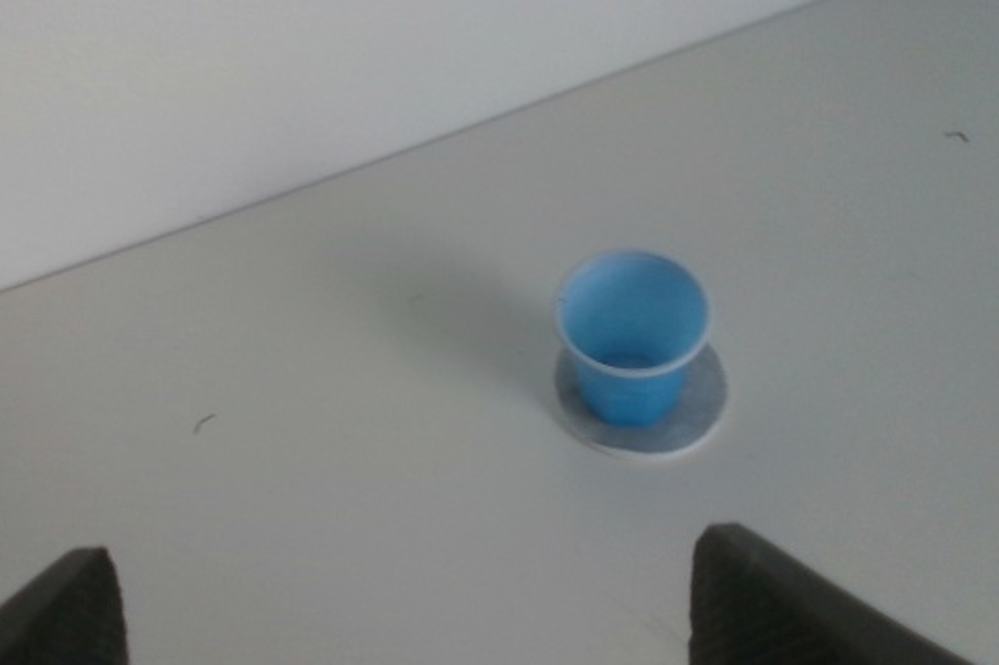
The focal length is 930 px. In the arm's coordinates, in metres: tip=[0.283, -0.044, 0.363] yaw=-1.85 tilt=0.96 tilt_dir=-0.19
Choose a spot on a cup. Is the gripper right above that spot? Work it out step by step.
Cup: pixel (633, 338)
Going straight down, the gripper lands: below the image
Offset right in the image: about 0.086 m
Offset up in the image: about 0.243 m
Image right, in the arm's axes = (cos(yaw), sin(yaw)) = (cos(-1.85), sin(-1.85)) = (-0.276, -0.961)
Image up, in the arm's axes = (-sin(yaw), cos(yaw)) = (0.961, -0.276)
Move = offset right * image right + offset up * image up = 0.086 * (-0.276, -0.961) + 0.243 * (0.961, -0.276) = (0.210, -0.150) m
Goal = tip + move = (0.283, -0.044) + (0.210, -0.150) = (0.493, -0.194) m
Length of the move = sqrt(0.210^2 + (-0.150)^2) = 0.258 m
Lined up (within 0.02 m)? 0.258 >= 0.02, so no
